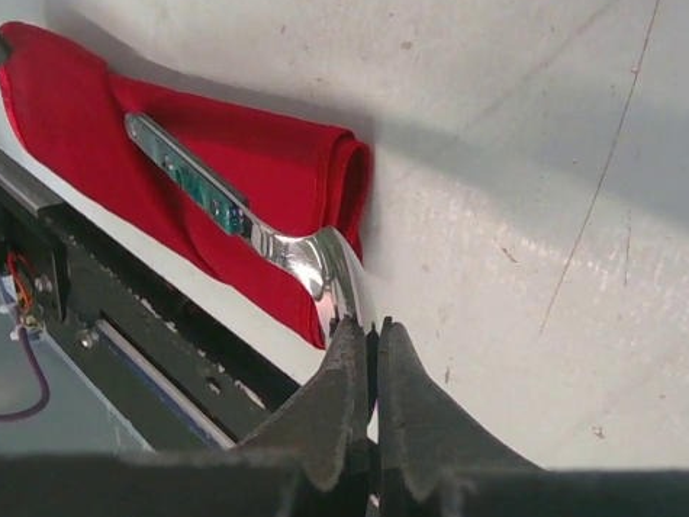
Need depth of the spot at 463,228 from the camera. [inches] 8.2 in.
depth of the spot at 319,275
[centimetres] 16.3 cm.
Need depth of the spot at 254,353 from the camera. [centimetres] 33.3 cm.
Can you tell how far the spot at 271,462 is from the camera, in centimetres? 3.4 cm.
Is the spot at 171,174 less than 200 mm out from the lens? No.
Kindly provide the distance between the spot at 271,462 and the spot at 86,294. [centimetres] 46.1 cm.
